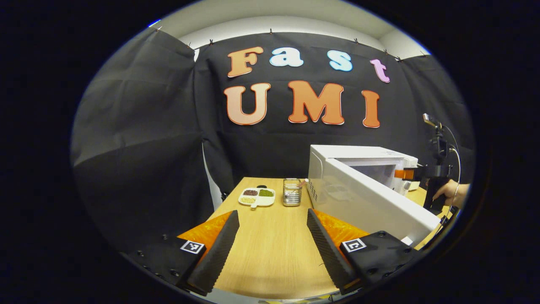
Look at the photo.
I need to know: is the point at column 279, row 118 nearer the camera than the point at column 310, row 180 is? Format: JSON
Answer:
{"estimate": false}
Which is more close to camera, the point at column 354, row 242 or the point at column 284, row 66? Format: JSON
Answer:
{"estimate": "point at column 354, row 242"}
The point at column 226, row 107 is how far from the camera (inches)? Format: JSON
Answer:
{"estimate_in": 34.9}
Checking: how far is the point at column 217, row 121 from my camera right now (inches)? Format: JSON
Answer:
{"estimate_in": 38.0}
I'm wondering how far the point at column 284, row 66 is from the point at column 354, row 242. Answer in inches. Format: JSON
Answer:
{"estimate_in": 40.2}
